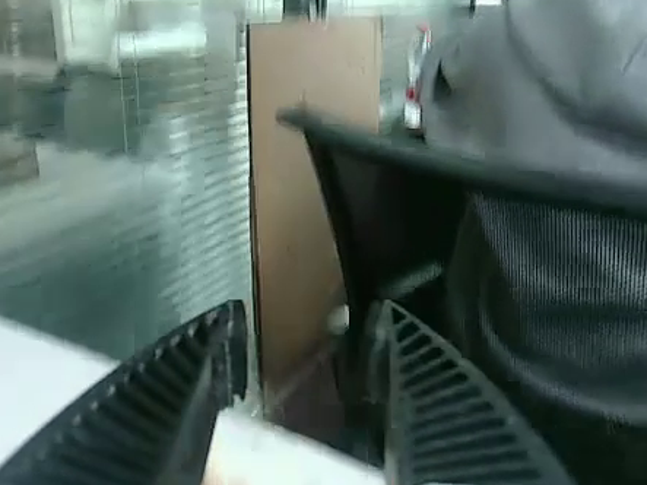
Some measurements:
Q: For this image, is the spot at pixel column 516, row 355 less than 29 cm away from the camera?
A: No
Q: For this image, is the spot at pixel column 475, row 449 less than 6.3 cm away from the camera?
A: No
Q: For this image, is the spot at pixel column 456, row 478 less than 5 cm away from the camera?
A: No
Q: For this image, is the spot at pixel column 159, row 291 less than 200 cm away from the camera?
A: Yes
Q: For this image, is the spot at pixel column 498, row 436 less than 7 cm away from the camera?
A: No
Q: For this image, is the spot at pixel column 189, row 114 less than 60 cm away from the camera?
A: No
Q: What's the camera's distance to the spot at pixel column 489, row 468 (cm)?
A: ~8.8 cm
